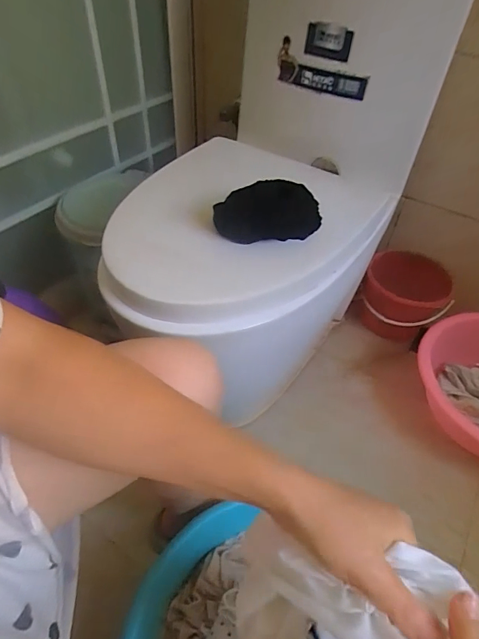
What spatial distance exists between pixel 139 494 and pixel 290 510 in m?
0.554

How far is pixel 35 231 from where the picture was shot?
92.3cm

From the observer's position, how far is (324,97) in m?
0.739

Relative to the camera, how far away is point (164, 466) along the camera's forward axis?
277 mm

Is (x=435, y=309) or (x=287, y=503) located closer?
(x=287, y=503)

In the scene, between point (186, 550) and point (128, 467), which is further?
point (186, 550)

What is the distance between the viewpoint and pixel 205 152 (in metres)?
0.778

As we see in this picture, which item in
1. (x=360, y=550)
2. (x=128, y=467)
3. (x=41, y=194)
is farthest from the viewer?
(x=41, y=194)

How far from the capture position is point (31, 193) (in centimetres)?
91.7

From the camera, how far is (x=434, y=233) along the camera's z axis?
1.021m

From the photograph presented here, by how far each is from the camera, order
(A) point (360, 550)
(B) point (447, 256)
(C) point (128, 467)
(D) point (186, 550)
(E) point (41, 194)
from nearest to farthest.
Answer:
(A) point (360, 550) → (C) point (128, 467) → (D) point (186, 550) → (E) point (41, 194) → (B) point (447, 256)

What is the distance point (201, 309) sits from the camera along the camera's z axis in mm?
494

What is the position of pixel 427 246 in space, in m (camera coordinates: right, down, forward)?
(0.493, -0.192, 1.048)

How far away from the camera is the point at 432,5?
1.805 feet

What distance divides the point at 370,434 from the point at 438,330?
0.971 feet

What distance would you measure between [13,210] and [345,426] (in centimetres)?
89.4

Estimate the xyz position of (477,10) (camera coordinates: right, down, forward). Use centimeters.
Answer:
(40.6, -52.6, 68.1)

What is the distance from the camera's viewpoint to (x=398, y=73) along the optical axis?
0.644 metres

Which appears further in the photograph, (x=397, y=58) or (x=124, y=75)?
(x=124, y=75)

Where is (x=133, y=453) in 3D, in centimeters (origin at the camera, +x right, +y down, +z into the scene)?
(-7.3, 9.3, 27.7)

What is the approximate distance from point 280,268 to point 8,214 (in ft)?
2.316

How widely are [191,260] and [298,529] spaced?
363 mm

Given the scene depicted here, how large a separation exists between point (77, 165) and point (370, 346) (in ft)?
2.769
